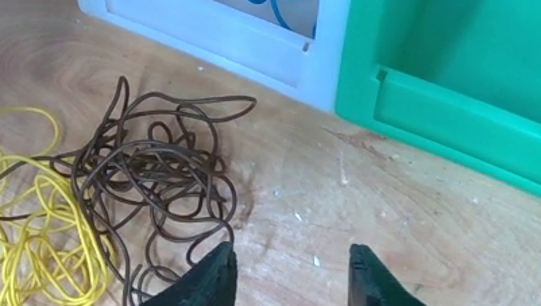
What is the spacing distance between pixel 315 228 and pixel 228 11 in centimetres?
9.6

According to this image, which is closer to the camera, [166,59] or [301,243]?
[301,243]

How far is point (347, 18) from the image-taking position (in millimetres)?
189

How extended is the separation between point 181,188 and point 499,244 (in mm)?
141

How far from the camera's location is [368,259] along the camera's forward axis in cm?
12.8

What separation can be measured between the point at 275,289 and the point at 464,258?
0.08 meters

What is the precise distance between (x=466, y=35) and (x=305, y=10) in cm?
7.0

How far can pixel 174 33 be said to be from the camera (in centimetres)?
23.9

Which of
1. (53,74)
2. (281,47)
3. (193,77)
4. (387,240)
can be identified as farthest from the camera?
(53,74)

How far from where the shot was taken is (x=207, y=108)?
27.0 cm

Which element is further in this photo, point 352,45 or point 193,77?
point 193,77

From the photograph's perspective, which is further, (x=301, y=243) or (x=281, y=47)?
(x=301, y=243)

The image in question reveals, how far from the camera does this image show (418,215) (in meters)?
0.24

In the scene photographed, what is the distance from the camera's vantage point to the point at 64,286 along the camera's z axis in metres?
0.28

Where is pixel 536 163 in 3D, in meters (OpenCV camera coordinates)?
(0.091, 0.004, 0.191)

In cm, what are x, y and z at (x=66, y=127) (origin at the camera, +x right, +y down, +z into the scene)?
(-9.8, -1.2, 29.0)

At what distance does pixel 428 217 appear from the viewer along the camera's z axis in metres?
0.24

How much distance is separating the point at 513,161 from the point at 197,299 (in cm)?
13.5

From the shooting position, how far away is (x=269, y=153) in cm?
25.9

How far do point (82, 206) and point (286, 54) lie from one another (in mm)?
113

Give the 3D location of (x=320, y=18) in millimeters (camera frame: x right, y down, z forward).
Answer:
(17, -45, 196)

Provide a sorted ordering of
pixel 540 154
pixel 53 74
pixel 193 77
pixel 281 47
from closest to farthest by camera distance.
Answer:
1. pixel 540 154
2. pixel 281 47
3. pixel 193 77
4. pixel 53 74

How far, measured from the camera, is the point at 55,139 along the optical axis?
11.42 inches
